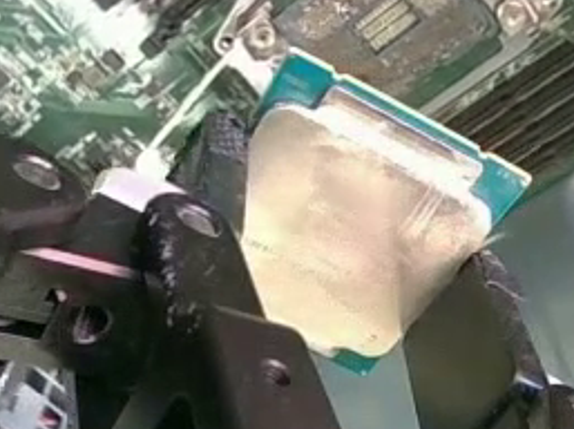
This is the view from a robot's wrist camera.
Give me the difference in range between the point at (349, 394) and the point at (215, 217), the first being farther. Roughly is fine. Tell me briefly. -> by 21 centimeters
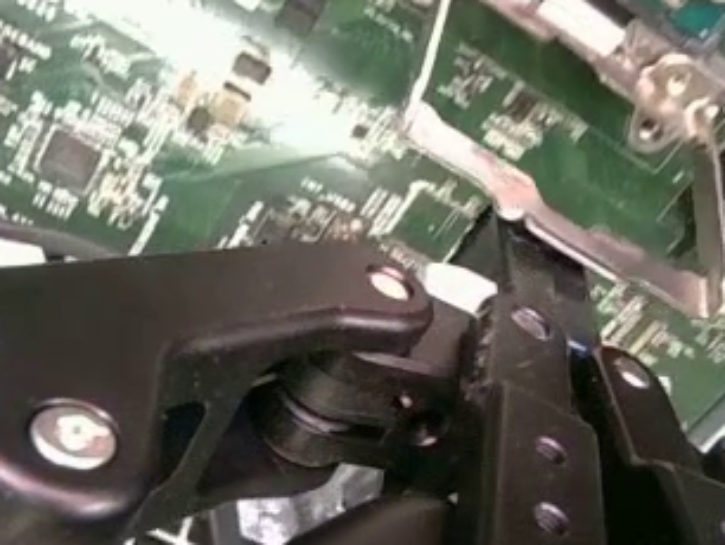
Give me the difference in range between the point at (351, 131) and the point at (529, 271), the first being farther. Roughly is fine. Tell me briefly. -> by 6 centimeters
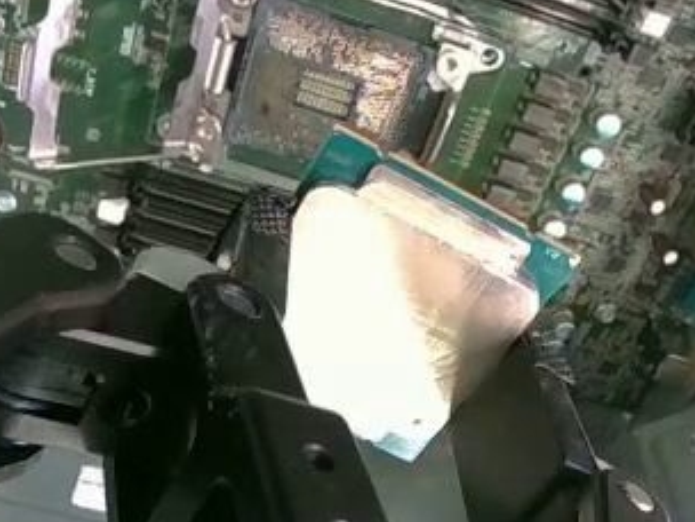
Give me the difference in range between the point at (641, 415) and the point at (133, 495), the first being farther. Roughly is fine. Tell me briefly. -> by 25 centimeters
